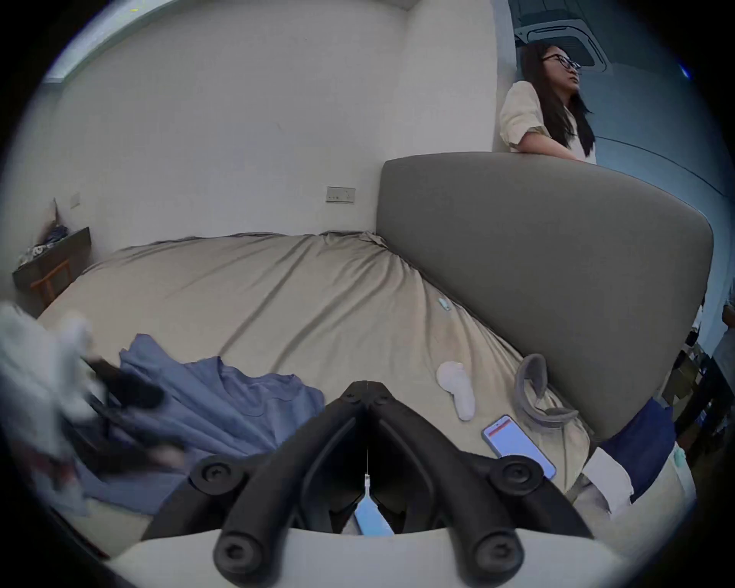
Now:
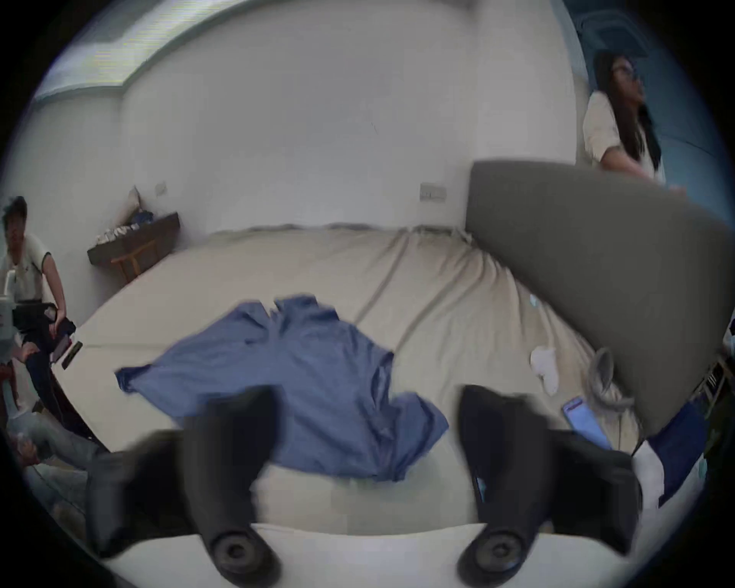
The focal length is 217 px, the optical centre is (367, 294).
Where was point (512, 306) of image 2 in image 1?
[417, 314]
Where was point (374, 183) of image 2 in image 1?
[278, 188]
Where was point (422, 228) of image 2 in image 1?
[329, 233]
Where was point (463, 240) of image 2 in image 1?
[371, 242]
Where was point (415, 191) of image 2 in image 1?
[321, 194]
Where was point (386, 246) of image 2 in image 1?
[284, 254]
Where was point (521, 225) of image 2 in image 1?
[430, 223]
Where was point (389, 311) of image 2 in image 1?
[265, 332]
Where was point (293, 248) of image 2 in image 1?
[187, 263]
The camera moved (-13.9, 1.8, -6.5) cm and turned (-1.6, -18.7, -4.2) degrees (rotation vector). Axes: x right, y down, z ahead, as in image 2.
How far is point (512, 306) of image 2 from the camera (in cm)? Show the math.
Same point in image 1: (417, 314)
Lens distortion: too large to triangulate
Depth ≈ 61.1 cm
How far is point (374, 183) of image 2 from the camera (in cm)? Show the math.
Same point in image 1: (278, 188)
Lens distortion: too large to triangulate
Depth ≈ 126.1 cm
